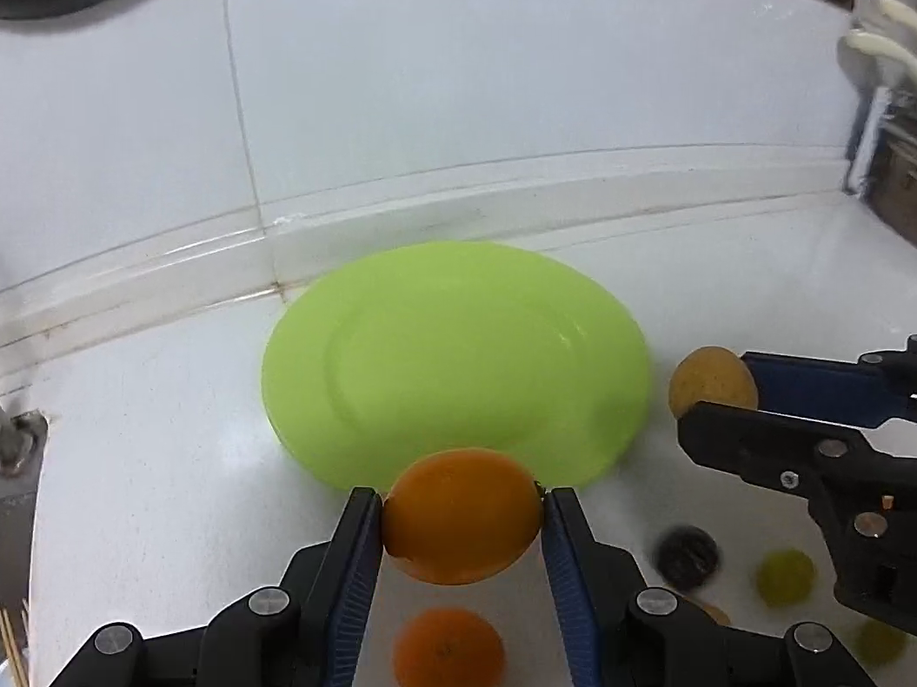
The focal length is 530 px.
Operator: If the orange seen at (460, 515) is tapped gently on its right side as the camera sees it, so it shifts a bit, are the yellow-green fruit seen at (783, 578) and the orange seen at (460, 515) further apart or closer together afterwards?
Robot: further apart
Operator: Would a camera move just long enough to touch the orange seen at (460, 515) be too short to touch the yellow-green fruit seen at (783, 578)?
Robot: yes
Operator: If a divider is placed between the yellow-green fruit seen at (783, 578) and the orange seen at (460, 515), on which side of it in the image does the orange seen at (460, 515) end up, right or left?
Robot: left
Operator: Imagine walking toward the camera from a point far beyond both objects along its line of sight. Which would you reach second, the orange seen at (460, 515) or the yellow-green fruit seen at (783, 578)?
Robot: the orange
